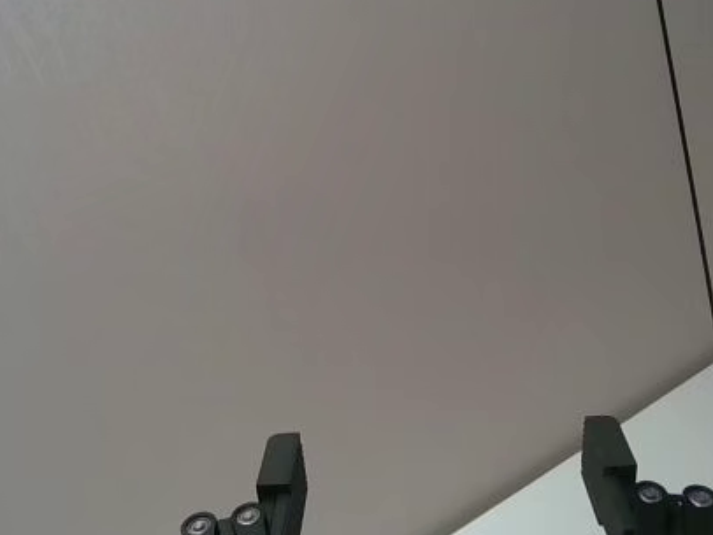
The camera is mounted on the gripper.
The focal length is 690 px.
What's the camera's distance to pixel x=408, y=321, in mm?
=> The camera is 401 mm from pixel x=408, y=321.
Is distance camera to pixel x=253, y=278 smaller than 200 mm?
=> No.
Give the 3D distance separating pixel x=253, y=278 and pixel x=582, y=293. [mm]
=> About 218 mm, straight-line.
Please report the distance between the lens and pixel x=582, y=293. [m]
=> Maybe 0.447 m.
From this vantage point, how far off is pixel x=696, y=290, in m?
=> Around 0.485 m.
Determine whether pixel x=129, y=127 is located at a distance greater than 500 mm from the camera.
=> No.
